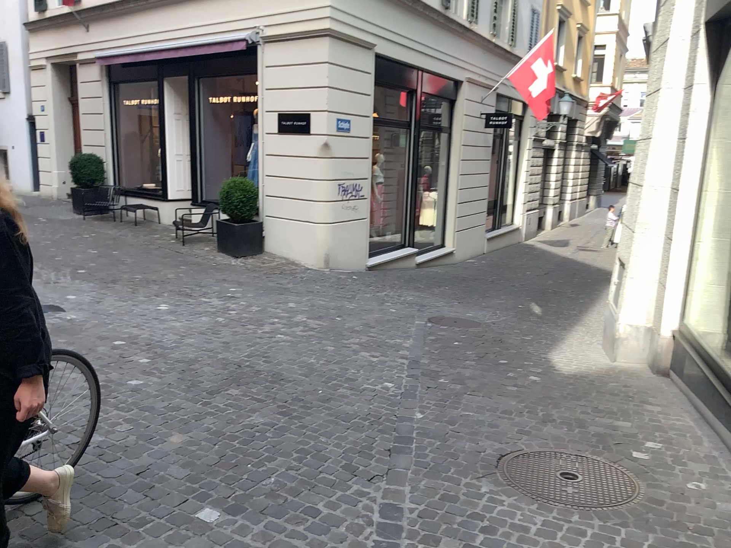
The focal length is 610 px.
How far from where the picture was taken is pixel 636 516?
288 cm

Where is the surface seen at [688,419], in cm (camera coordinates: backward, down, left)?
(-423, 101, -229)

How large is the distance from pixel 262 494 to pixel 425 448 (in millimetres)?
1120

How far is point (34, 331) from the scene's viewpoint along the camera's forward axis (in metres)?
1.85

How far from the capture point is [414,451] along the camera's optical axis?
3.57 metres

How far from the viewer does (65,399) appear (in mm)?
3855

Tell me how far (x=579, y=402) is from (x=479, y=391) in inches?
29.1

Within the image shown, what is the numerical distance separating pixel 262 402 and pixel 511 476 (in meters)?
1.72

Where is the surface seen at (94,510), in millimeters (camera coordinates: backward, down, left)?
(-2625, 1023, 1146)

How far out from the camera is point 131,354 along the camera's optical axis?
16.0 feet

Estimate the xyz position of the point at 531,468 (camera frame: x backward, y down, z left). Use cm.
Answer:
(-340, 108, -96)

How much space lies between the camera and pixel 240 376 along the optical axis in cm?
462

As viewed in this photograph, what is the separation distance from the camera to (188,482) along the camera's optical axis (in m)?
2.94

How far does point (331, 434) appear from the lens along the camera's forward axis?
146 inches

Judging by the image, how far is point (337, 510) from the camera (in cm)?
281

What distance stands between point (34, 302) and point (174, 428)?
190 centimetres
